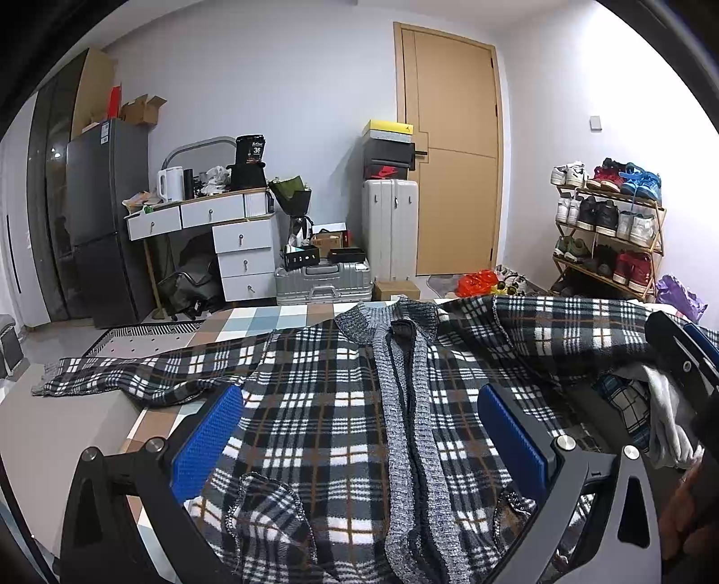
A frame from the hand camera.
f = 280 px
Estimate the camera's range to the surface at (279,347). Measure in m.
Its depth is about 0.439 m.
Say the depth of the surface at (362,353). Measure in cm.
Somewhere near 43.0 cm.
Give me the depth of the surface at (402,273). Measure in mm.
It's roughly 1592 mm from the lens.
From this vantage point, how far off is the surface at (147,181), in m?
Somewhere near 1.421 m.
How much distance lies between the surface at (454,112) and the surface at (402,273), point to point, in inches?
Looks like 56.0 in.
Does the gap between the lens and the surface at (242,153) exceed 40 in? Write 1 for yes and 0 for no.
1
